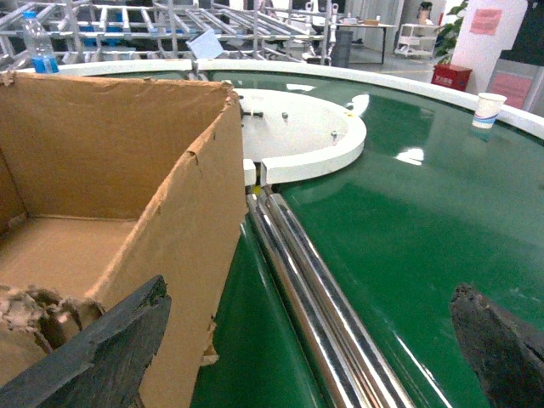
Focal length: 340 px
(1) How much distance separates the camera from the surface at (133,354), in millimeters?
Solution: 81 millimeters
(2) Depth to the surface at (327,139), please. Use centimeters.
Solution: 95.5 centimeters
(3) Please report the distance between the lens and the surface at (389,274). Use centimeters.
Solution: 43.1 centimeters
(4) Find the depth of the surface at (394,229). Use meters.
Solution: 0.522 meters
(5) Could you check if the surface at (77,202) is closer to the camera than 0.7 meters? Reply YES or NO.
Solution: YES
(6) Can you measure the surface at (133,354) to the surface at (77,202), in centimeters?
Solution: 45.1 centimeters
